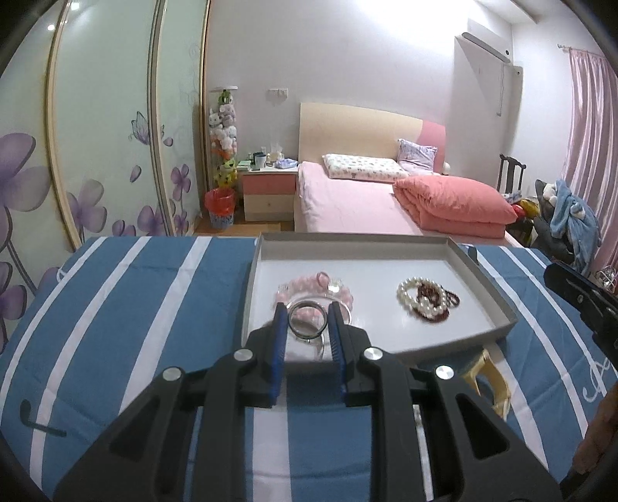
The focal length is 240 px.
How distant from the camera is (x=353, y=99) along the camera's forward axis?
1.79m

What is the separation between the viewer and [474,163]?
2134mm

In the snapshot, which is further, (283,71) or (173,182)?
(283,71)

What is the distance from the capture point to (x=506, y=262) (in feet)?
1.23

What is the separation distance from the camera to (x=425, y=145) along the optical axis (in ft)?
6.44

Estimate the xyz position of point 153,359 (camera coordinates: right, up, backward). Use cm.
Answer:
(-15.9, -10.9, -18.6)

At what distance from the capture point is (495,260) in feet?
1.25

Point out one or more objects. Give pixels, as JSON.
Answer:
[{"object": "silver ring", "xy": [308, 321]}]

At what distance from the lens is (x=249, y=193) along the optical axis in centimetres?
187.7

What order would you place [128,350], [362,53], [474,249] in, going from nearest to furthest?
[128,350]
[474,249]
[362,53]

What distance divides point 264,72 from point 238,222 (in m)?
1.38

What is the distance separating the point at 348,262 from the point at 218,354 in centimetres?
22.1

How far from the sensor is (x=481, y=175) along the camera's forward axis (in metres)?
2.21

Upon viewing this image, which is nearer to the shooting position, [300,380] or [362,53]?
[300,380]

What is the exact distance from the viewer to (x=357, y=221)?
1170mm

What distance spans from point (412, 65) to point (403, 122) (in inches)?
25.93

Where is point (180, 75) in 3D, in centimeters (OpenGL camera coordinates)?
(-92.4, 127.4, -115.8)

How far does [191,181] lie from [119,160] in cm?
94.5
